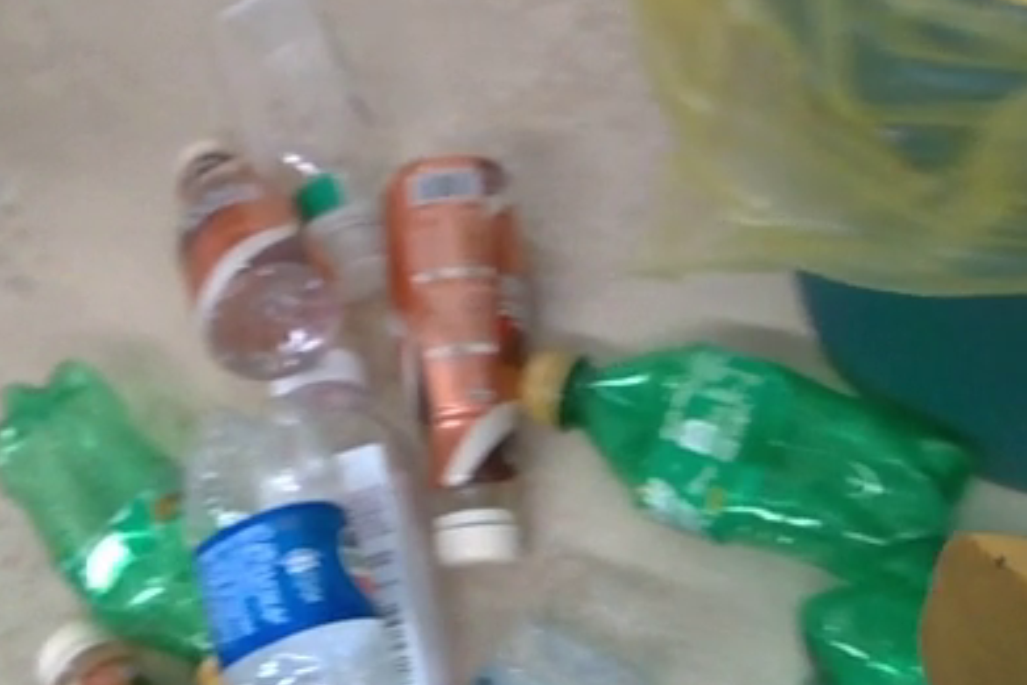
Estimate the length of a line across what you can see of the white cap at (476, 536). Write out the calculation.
True size: about 3.2 cm
Endpoints: (434, 540), (518, 534)
Apparent size = sqrt((518 - 434)^2 + (540 - 534)^2) = 84 px
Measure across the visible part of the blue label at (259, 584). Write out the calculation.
True size: about 4.7 cm
Endpoints: (204, 603), (342, 557)
Apparent size = sqrt((342 - 204)^2 + (603 - 557)^2) = 145 px
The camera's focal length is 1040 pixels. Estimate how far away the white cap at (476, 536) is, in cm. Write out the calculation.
Distance = focal length * true size / apparent size = 1040 * 3.2 / 84 = 39.6 cm
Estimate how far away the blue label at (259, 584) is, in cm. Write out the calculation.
Distance = focal length * true size / apparent size = 1040 * 4.7 / 145 = 33.7 cm
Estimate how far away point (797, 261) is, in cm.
21.3
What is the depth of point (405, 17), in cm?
57.5
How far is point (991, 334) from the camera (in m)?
0.270
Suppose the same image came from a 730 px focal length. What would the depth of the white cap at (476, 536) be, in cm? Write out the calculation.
Distance = focal length * true size / apparent size = 730 * 3.2 / 84 = 27.8 cm
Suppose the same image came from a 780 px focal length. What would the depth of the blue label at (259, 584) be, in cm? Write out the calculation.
Distance = focal length * true size / apparent size = 780 * 4.7 / 145 = 25.3 cm
